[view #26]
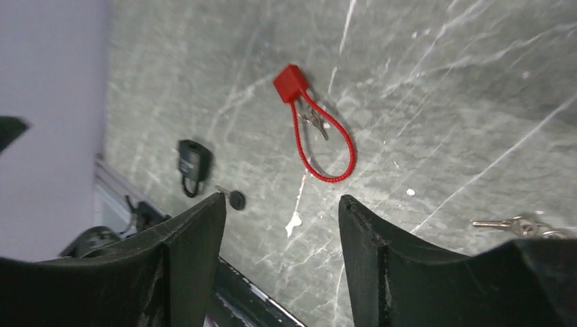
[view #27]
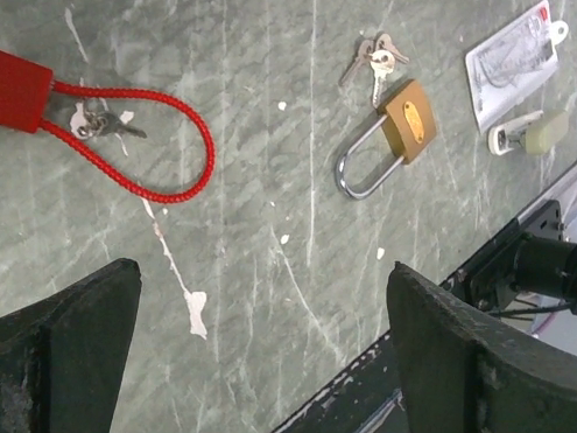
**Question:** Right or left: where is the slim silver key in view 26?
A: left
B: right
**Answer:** B

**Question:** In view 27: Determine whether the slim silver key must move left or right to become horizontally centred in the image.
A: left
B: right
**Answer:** A

